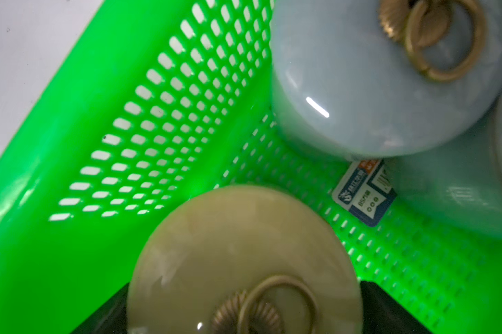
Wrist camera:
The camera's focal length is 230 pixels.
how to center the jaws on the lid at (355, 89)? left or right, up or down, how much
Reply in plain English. It needs 3.3 cm right and 7.4 cm up.
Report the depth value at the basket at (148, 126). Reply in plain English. Estimated at 10.4 cm.
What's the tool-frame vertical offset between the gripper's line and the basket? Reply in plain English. Should be 5.5 cm up.
